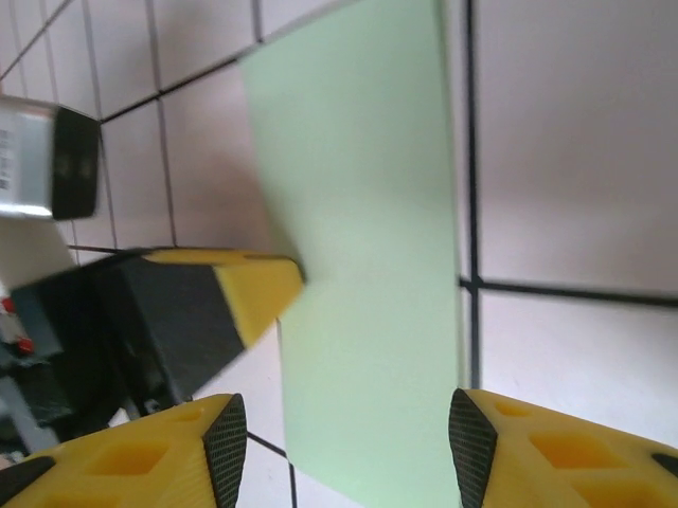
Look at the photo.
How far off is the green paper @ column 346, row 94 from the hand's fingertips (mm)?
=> About 117 mm.
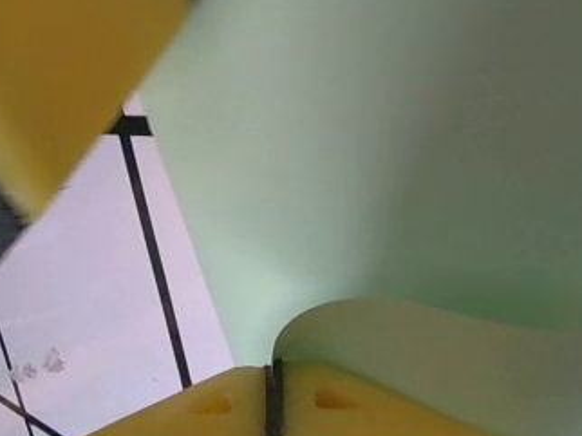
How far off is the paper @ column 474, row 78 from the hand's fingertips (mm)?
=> About 49 mm.
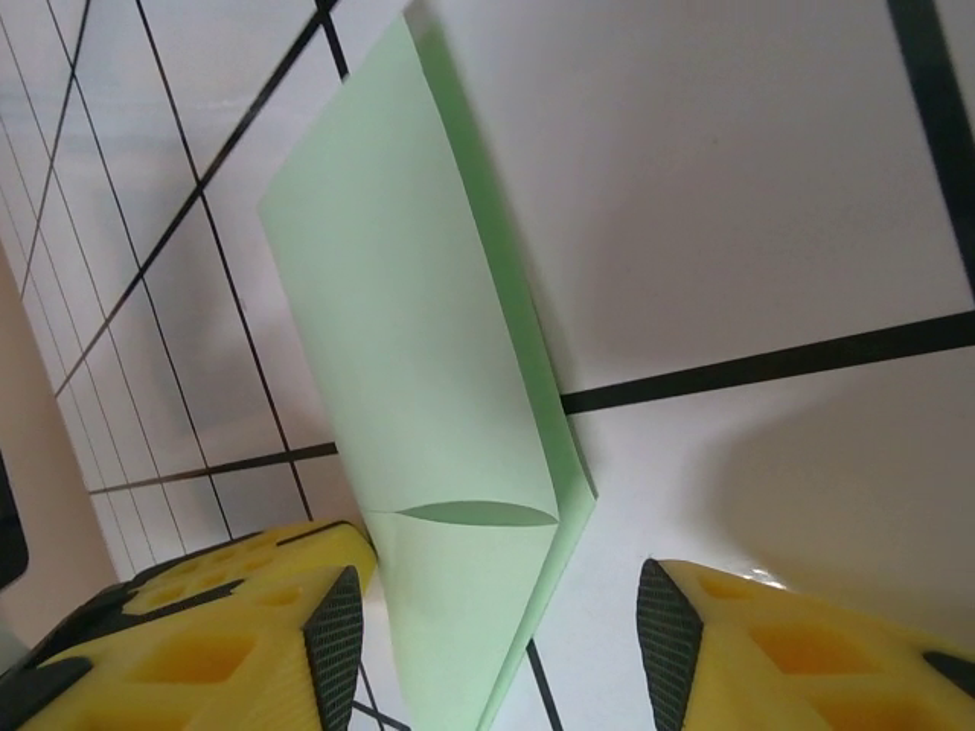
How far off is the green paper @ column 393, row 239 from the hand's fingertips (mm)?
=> About 84 mm.
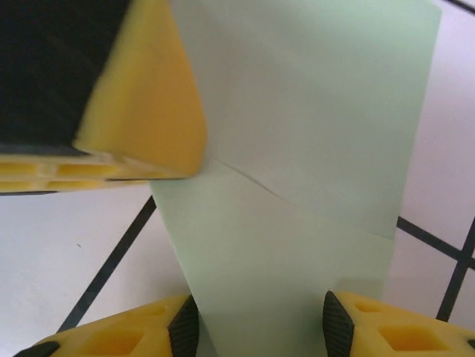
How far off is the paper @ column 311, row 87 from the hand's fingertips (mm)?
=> About 81 mm.
